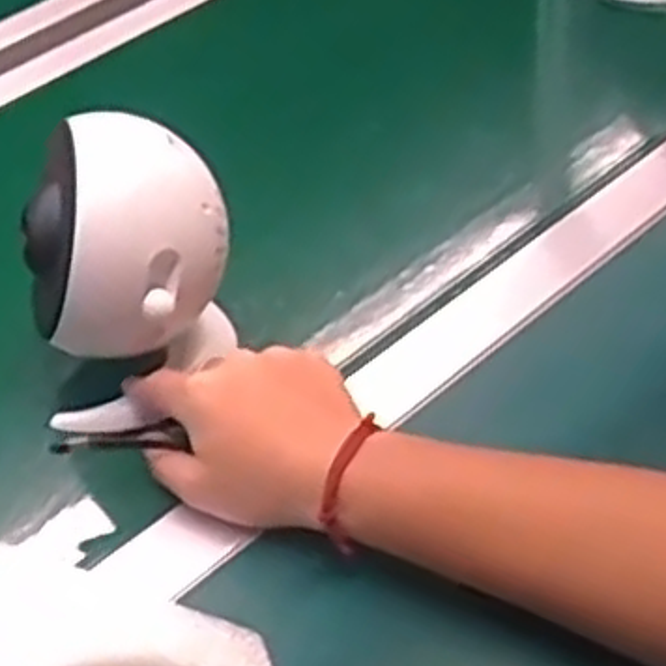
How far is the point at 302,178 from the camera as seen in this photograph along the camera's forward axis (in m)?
1.551

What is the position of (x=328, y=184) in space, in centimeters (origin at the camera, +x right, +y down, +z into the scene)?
(-0.9, -19.0, 156.3)

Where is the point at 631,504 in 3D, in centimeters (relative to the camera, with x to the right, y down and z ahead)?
(11.3, 6.6, 46.5)

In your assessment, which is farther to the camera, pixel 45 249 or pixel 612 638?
pixel 45 249

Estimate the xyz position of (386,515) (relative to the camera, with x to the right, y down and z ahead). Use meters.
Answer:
(0.022, 0.075, 0.487)

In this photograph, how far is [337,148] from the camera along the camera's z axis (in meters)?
1.512

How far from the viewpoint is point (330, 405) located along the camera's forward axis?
51.5 centimetres

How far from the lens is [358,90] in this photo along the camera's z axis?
4.726 feet

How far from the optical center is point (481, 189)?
1.650 metres

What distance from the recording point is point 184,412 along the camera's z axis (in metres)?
0.523

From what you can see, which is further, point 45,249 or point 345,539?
point 45,249

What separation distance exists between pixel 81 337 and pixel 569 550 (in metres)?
0.247

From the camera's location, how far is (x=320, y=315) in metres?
1.768

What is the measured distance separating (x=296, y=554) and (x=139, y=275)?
14.5 cm

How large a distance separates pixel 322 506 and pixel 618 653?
0.127 metres

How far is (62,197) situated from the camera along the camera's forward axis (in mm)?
541

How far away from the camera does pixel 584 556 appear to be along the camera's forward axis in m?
0.467

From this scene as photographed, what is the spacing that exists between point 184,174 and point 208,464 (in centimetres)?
13.9

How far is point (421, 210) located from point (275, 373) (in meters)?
1.147

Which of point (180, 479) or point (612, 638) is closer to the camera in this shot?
point (612, 638)

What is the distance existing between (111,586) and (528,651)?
0.167m
